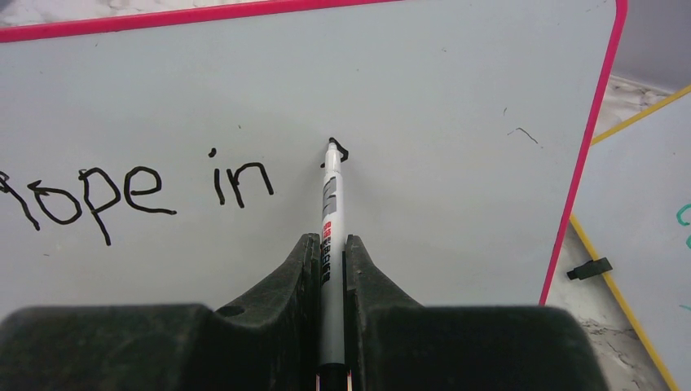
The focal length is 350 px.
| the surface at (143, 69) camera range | 17.2 centimeters |
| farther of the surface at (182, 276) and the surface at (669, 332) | The surface at (669, 332) |
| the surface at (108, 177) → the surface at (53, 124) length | 3.6 centimeters |
